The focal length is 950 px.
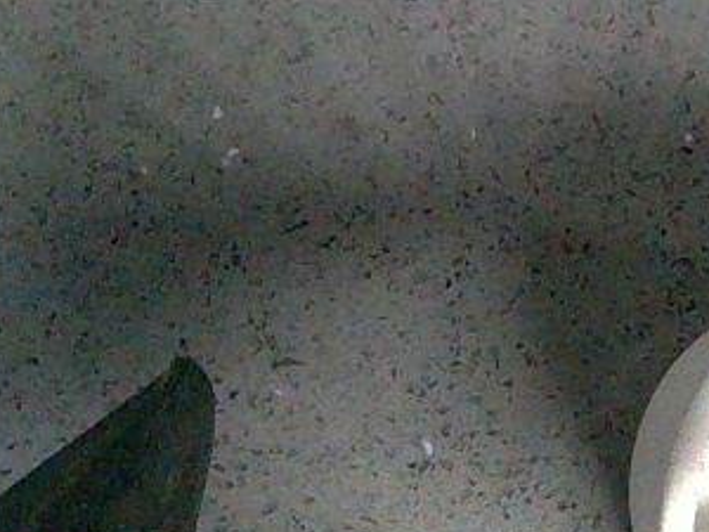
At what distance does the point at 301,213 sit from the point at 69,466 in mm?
133

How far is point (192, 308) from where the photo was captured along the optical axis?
217 mm

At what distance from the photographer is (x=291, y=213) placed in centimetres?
21.7

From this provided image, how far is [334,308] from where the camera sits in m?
0.211

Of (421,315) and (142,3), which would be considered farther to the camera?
(142,3)

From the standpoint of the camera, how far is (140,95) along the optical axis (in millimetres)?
228

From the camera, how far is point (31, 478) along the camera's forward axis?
0.086m

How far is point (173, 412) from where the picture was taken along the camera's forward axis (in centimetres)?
9.5

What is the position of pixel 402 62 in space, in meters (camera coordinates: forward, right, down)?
(0.218, 0.011, -0.047)

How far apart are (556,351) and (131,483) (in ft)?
0.431

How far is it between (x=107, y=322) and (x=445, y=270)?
7.5 cm

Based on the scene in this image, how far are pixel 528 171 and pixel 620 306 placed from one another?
36 mm

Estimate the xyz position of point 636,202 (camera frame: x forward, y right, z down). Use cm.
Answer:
(20.4, 6.3, -1.4)

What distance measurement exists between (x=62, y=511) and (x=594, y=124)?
0.158m

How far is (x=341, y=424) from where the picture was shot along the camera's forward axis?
0.207 m

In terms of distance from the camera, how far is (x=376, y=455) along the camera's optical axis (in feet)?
0.673

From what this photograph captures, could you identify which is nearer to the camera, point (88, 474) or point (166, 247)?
point (88, 474)

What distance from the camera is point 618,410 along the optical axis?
199mm

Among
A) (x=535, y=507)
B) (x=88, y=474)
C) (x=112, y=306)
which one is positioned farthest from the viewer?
(x=112, y=306)

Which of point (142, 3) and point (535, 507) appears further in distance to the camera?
point (142, 3)

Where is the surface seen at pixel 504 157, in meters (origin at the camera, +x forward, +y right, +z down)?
(0.210, 0.034, -0.025)

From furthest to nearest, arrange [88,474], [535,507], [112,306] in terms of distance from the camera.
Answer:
[112,306], [535,507], [88,474]
